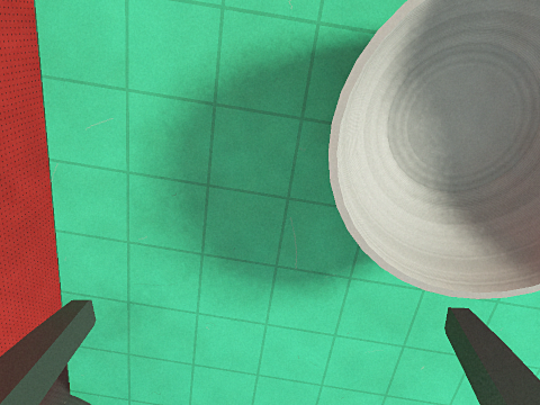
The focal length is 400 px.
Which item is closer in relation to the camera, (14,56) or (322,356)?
(322,356)

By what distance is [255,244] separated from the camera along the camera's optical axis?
0.702 feet

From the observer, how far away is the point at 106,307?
0.787 ft

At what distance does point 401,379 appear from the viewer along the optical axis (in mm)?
244

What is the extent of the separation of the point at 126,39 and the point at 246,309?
151 mm

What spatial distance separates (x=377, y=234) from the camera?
0.164 meters

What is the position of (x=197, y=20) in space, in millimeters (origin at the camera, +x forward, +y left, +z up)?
(172, 31, 77)

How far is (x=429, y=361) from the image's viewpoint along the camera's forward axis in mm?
236

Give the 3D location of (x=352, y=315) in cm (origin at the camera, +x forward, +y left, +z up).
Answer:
(22.8, -4.7, -6.4)

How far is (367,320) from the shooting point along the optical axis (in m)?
0.228

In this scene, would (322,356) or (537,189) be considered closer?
(537,189)

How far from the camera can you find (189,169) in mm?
200

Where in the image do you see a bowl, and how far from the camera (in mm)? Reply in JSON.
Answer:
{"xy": [493, 143], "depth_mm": 178}

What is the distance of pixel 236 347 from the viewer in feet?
0.800

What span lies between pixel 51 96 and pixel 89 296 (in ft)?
0.374

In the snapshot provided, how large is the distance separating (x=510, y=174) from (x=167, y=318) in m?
0.197

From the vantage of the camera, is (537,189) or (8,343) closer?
(537,189)

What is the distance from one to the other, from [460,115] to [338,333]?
136 millimetres
